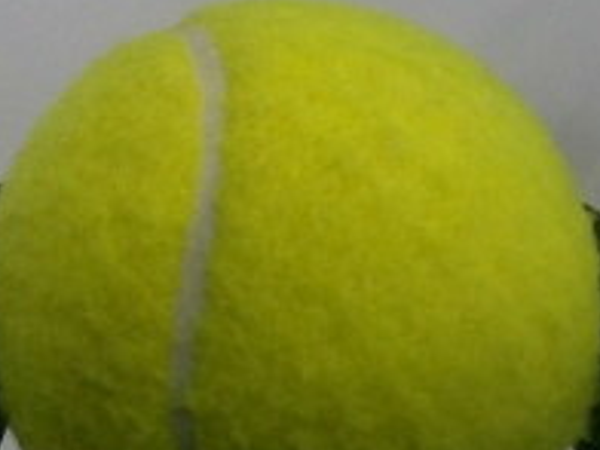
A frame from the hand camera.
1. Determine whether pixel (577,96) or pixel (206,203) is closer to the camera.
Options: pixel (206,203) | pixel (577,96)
pixel (206,203)
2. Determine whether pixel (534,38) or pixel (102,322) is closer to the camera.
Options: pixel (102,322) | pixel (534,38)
pixel (102,322)
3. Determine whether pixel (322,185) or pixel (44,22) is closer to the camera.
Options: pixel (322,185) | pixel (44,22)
pixel (322,185)
